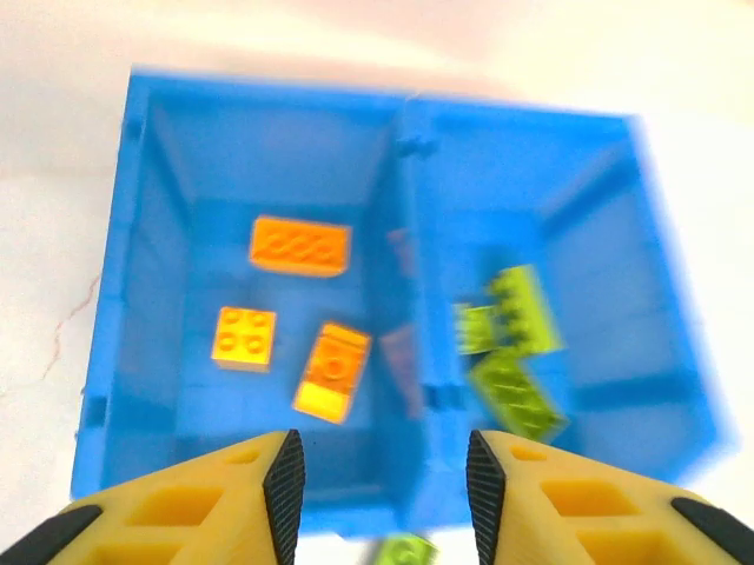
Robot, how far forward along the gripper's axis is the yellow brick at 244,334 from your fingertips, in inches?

6.5 inches

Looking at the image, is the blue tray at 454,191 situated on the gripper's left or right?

right

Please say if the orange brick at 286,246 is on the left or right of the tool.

left

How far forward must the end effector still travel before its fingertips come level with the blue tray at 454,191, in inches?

10.8 inches

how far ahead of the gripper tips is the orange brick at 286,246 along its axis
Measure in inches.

8.9 inches

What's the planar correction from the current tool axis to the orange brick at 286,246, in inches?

left: 2.6 inches, then down: 1.7 inches

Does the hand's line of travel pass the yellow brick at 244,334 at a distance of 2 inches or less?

no

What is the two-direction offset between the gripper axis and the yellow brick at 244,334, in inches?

left: 3.2 inches, then down: 3.0 inches

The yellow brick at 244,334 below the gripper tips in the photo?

no

